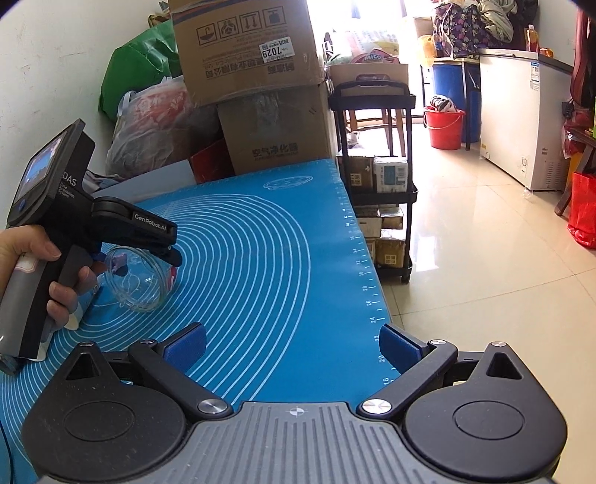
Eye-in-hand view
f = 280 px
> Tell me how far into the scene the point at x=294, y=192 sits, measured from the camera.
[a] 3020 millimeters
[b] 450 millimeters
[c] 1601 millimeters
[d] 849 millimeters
[b] 450 millimeters
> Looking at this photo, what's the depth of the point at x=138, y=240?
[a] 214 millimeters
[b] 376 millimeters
[a] 214 millimeters
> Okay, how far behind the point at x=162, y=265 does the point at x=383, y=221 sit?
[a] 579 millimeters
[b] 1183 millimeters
[a] 579 millimeters
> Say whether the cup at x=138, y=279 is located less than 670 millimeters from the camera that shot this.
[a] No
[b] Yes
[b] Yes
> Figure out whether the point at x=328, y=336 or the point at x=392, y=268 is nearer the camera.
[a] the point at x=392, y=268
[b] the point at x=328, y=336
[b] the point at x=328, y=336
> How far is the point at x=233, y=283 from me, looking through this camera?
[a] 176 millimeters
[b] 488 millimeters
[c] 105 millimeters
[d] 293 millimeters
[d] 293 millimeters
